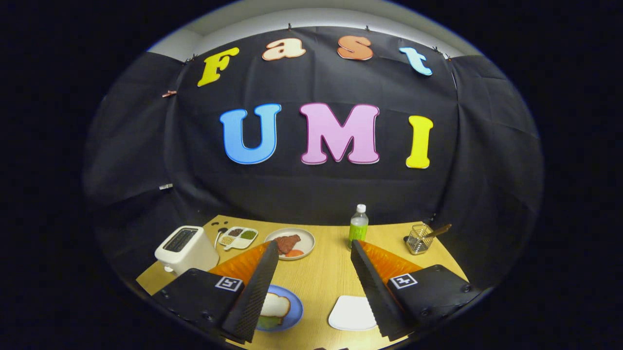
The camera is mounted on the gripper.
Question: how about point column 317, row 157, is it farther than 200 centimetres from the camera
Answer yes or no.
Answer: No.

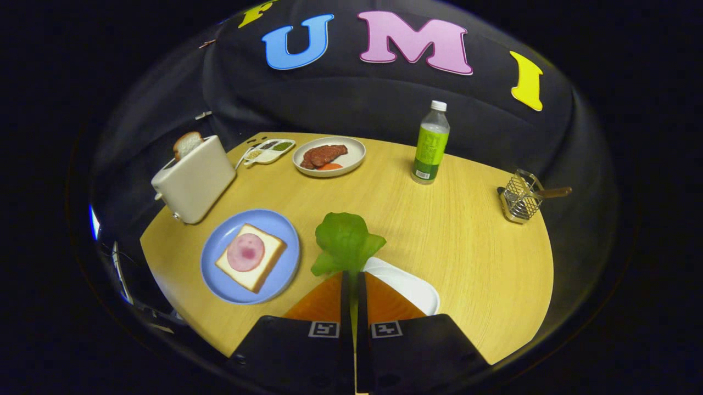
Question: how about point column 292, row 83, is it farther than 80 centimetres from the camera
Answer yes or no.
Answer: No.

